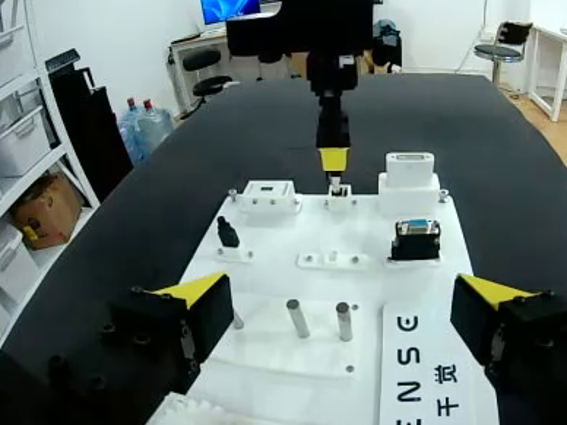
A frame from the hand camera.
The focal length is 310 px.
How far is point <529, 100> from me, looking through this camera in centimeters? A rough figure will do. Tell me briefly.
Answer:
Its depth is about 191cm.
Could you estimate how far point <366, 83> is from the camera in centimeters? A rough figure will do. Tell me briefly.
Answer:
Roughly 65cm.
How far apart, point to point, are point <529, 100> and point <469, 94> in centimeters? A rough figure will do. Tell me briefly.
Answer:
It's about 232cm.
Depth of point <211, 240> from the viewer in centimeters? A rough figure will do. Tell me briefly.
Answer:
31cm or so.
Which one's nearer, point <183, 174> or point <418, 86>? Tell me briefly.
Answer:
Point <183, 174>, by the look of it.
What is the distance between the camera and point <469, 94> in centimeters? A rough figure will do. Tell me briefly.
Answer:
Approximately 53cm.
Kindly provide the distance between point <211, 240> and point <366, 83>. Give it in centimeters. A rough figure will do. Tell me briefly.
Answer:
About 54cm.
